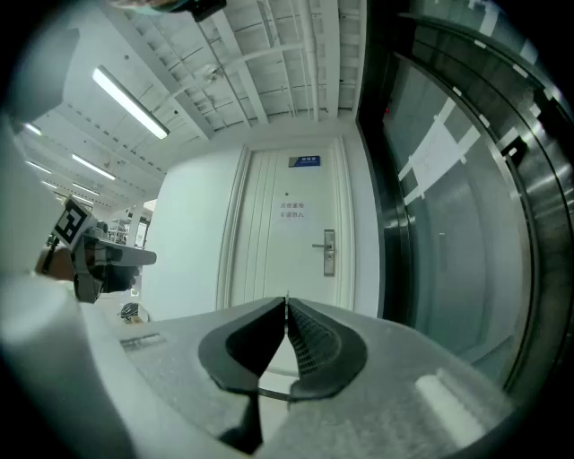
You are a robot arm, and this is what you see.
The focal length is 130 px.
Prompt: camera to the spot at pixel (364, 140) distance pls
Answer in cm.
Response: 99.8 centimetres

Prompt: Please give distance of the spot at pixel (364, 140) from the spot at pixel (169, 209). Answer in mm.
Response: 2352 millimetres

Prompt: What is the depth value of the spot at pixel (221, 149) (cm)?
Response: 147.1 centimetres

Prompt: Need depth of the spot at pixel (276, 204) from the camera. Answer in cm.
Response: 113.1 centimetres

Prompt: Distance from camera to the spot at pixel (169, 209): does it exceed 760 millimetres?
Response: yes

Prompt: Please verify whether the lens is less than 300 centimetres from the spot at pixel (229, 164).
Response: yes

